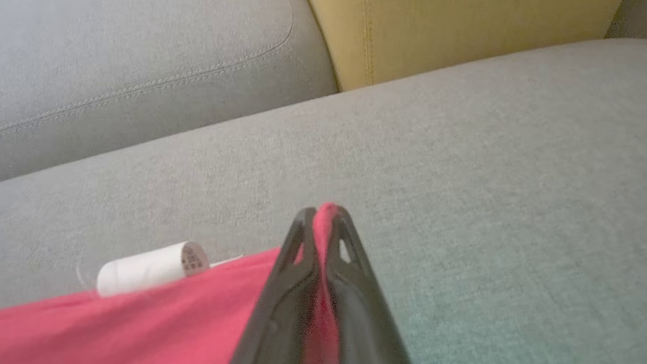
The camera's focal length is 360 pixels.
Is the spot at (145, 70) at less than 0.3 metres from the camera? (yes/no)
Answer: No
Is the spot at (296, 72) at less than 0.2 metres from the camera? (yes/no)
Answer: No
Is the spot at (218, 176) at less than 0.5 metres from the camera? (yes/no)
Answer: Yes
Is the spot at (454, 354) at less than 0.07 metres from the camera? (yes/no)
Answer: No
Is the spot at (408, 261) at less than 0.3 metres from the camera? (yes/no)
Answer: Yes
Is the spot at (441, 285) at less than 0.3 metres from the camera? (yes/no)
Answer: Yes
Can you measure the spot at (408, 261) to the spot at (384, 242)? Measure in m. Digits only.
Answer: 0.015
